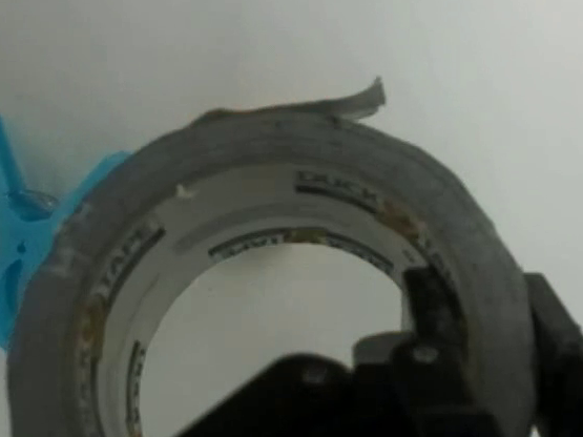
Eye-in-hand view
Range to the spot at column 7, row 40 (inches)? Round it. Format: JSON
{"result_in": 15}

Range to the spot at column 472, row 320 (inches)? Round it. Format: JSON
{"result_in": 6}

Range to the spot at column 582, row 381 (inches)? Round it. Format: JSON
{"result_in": 5}

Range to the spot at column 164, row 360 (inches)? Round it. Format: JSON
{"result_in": 17}

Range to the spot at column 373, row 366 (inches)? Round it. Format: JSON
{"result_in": 5}

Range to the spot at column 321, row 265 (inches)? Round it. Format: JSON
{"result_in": 15}

